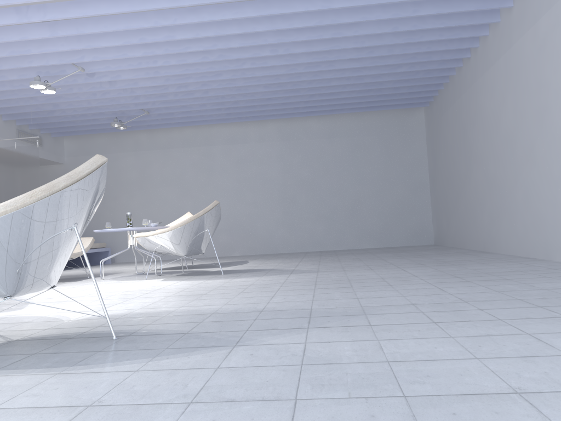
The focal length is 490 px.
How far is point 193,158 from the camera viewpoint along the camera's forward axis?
938 centimetres

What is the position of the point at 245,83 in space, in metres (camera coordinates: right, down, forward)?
(-0.49, -1.77, 6.74)

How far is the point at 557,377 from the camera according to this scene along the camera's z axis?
1173 millimetres

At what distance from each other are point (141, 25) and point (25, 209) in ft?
11.6

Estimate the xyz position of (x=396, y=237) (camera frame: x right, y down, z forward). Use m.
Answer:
(2.15, 0.50, 8.97)

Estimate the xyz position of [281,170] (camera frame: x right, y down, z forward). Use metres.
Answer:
(0.02, -0.76, 9.22)

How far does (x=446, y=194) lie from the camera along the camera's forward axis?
7757mm

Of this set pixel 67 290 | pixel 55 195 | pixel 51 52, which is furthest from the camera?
pixel 51 52

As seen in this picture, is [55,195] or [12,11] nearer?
[55,195]

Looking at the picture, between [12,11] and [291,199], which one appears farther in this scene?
[291,199]

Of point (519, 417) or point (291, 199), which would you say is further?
point (291, 199)

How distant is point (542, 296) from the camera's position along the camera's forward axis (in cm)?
237

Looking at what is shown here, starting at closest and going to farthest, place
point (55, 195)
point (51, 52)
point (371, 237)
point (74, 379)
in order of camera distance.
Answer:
point (74, 379), point (55, 195), point (51, 52), point (371, 237)

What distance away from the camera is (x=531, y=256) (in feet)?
15.4

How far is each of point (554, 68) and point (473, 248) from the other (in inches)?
120

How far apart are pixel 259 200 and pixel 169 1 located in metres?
5.21

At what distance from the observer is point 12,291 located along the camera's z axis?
1.80 m

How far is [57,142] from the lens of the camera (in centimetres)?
941

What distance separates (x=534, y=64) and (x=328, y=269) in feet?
8.69

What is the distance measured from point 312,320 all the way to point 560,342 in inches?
37.5

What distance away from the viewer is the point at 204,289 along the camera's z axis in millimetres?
3622

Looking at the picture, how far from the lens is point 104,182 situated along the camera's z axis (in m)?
2.09

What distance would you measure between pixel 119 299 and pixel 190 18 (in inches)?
110
